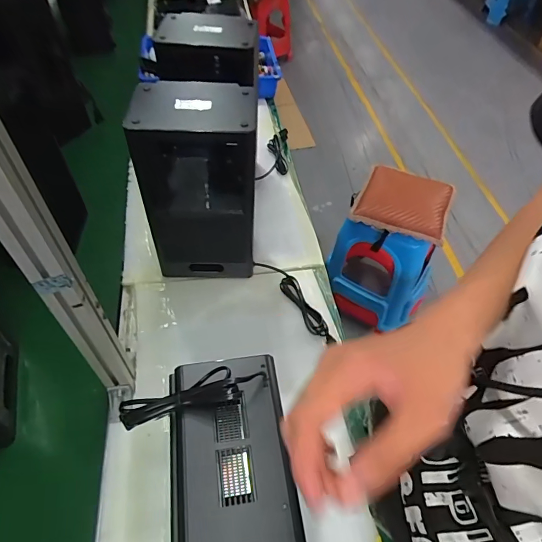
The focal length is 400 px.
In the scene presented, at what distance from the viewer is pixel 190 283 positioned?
0.85 metres

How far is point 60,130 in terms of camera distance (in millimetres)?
1143

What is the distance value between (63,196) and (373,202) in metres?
0.90

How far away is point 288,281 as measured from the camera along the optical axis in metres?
0.85

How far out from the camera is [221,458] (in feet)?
1.53

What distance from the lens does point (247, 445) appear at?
47.7 centimetres

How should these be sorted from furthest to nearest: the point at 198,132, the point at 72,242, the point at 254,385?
the point at 72,242 > the point at 198,132 > the point at 254,385

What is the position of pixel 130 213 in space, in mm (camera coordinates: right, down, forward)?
(-336, -137, 965)

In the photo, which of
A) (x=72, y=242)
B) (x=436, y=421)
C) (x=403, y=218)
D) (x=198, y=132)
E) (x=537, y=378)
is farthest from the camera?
(x=403, y=218)

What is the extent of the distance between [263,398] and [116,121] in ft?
3.37

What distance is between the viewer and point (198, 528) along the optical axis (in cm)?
42.3

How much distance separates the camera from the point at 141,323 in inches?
31.24

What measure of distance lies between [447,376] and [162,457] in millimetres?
528

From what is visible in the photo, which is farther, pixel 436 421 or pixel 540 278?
pixel 540 278

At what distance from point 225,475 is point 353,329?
1.13 metres

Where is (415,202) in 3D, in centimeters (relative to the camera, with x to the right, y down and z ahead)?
(46.7, -22.3, 130.5)

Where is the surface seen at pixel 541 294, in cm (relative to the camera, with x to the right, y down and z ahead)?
(18.9, 1.6, 28.2)

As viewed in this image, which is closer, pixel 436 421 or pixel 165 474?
pixel 436 421

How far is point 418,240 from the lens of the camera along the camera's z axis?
126.9 cm

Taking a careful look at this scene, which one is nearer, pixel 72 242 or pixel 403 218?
pixel 72 242

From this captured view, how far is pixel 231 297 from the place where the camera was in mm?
839

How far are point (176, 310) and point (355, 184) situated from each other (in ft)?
5.83

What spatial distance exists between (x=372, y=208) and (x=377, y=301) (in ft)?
1.25
